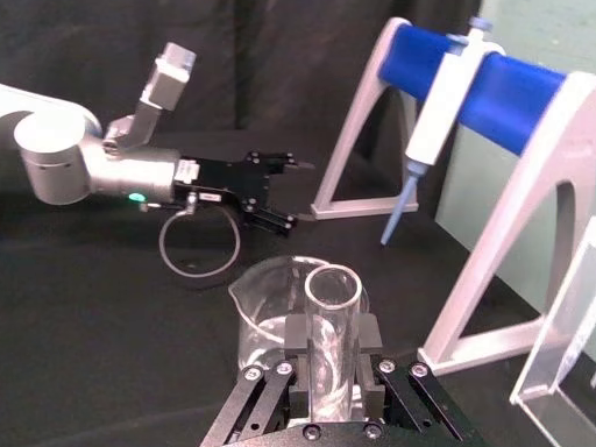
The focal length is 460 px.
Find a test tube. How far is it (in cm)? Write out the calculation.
Pixel: (332, 284)
Edges: (307, 343), (357, 343)
Size in the image = 357 - 307 = 50 px
Real size ≈ 1.6 cm
Depth = focal length * real size / size in the image = 460 * 1.6 / 50 = 14.7 cm
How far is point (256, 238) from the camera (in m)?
0.598
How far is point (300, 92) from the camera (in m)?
0.941
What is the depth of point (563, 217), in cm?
39.1
